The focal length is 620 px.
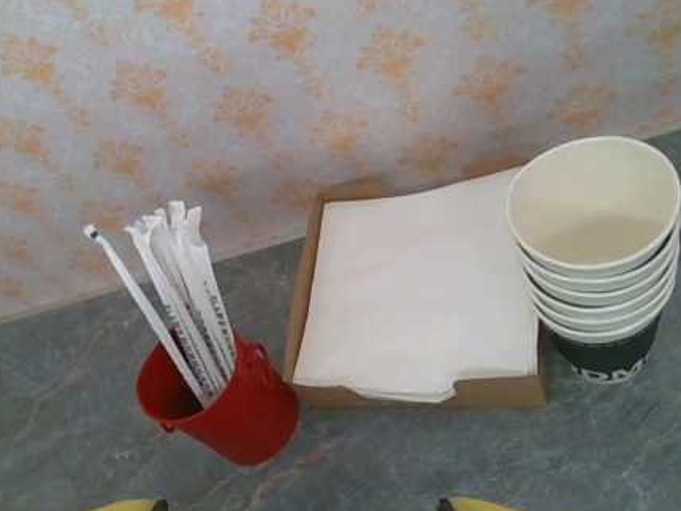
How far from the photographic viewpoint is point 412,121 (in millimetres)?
598

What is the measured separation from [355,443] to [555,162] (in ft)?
0.933

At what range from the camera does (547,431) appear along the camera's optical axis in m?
0.473

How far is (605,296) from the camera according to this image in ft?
1.148

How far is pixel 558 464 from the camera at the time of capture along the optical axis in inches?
17.98

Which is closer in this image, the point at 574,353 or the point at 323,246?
the point at 574,353

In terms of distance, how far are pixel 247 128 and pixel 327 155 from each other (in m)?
0.084

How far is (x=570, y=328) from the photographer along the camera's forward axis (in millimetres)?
397

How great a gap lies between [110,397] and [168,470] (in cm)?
13.0

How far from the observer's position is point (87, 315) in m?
0.750

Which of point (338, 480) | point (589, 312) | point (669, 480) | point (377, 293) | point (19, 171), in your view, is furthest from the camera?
point (19, 171)

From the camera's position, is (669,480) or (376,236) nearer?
(669,480)

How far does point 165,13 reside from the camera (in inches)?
19.68

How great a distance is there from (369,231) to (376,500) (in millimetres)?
244

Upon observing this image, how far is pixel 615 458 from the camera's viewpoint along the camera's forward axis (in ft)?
1.460

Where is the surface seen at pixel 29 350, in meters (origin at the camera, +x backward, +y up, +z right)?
(-0.756, -0.121, -0.397)

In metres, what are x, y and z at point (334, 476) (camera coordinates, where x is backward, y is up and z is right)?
(-0.513, -0.187, -0.005)

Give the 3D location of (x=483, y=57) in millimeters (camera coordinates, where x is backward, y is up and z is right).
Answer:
(-547, 168, 121)

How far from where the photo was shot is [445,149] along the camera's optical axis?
24.67 inches

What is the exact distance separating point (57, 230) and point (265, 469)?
378 mm

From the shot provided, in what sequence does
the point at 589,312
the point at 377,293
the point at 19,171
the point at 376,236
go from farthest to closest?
the point at 19,171 → the point at 376,236 → the point at 377,293 → the point at 589,312

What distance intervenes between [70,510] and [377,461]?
1.079 ft
